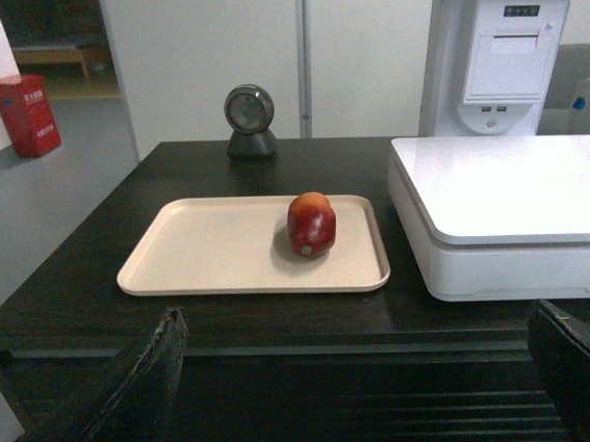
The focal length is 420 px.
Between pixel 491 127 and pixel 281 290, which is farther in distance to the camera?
pixel 491 127

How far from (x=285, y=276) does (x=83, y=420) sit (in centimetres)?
41.2

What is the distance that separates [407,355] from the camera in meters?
0.397

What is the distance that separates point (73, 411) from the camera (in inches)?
2.77

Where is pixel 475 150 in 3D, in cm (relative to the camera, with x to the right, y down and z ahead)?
(24.3, -9.6, 55.9)

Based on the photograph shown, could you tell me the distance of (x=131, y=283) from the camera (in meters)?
0.481

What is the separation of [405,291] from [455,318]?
2.36 inches

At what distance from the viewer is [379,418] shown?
426mm

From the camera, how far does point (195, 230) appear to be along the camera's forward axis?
0.582 metres

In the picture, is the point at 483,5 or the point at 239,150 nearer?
the point at 483,5

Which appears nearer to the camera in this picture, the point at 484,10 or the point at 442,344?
the point at 442,344

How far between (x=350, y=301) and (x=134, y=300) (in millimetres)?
231

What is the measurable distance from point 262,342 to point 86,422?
1.123ft

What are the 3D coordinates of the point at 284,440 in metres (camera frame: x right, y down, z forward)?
(-0.011, 0.235, 0.442)

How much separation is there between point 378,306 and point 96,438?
0.383 meters

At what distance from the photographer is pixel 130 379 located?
0.252ft

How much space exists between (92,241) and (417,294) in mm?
425

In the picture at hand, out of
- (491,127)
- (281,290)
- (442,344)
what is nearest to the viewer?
(442,344)

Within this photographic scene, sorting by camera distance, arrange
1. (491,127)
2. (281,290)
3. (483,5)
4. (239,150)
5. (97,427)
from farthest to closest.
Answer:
(239,150) → (491,127) → (483,5) → (281,290) → (97,427)

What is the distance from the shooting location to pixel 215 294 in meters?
0.462

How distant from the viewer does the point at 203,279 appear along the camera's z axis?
48.2 centimetres

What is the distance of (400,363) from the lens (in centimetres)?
39.5

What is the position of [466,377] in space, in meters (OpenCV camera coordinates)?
(0.168, 0.153, 0.399)
